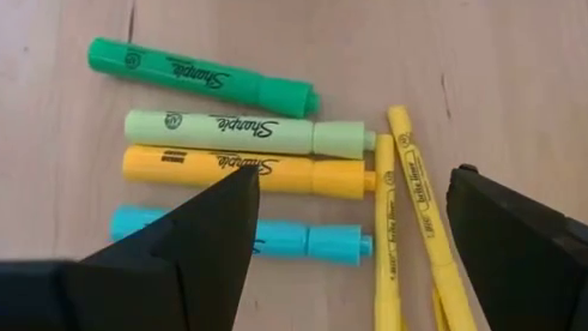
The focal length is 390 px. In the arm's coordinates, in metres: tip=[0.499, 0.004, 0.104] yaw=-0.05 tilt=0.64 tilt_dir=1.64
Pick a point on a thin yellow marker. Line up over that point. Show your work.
Thin yellow marker: pixel (388, 324)
Spot straight below the gripper: (348, 211)
Gap right in the image: about 0.016 m
Gap up in the image: about -0.049 m
Image right, in the arm's axes = (cos(yaw), sin(yaw)) = (cos(-0.05), sin(-0.05)) = (0.999, -0.050)
Image up, in the arm's axes = (-sin(yaw), cos(yaw)) = (0.050, 0.999)
Move = gap right * image right + gap up * image up = 0.016 * (0.999, -0.050) + (-0.049) * (0.050, 0.999) = (0.014, -0.050) m
New position = tip + move = (0.499, 0.004) + (0.014, -0.050) = (0.513, -0.046) m
Distance to move = sqrt(0.014^2 + (-0.050)^2) = 0.052 m
Already lined up (within 0.02 m)? 0.052 >= 0.02, so no
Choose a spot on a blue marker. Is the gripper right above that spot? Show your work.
Blue marker: pixel (337, 244)
Spot straight below the gripper: (348, 211)
Gap right in the image: about -0.005 m
Gap up in the image: about -0.015 m
Image right, in the arm's axes = (cos(yaw), sin(yaw)) = (cos(-0.05), sin(-0.05)) = (0.999, -0.050)
Image up, in the arm's axes = (-sin(yaw), cos(yaw)) = (0.050, 0.999)
Move = gap right * image right + gap up * image up = -0.005 * (0.999, -0.050) + (-0.015) * (0.050, 0.999) = (-0.006, -0.015) m
New position = tip + move = (0.499, 0.004) + (-0.006, -0.015) = (0.493, -0.011) m
Distance to move = sqrt((-0.006)^2 + (-0.015)^2) = 0.016 m
Lined up (within 0.02 m)? 0.016 < 0.02, so yes
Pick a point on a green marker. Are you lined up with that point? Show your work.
Green marker: pixel (125, 60)
Spot straight below the gripper: (348, 211)
Gap right in the image: about -0.111 m
Gap up in the image: about 0.074 m
Image right, in the arm's axes = (cos(yaw), sin(yaw)) = (cos(-0.05), sin(-0.05)) = (0.999, -0.050)
Image up, in the arm's axes = (-sin(yaw), cos(yaw)) = (0.050, 0.999)
Move = gap right * image right + gap up * image up = -0.111 * (0.999, -0.050) + 0.074 * (0.050, 0.999) = (-0.107, 0.079) m
New position = tip + move = (0.499, 0.004) + (-0.107, 0.079) = (0.392, 0.083) m
Distance to move = sqrt((-0.107)^2 + 0.079^2) = 0.133 m
Lined up (within 0.02 m)? 0.133 >= 0.02, so no
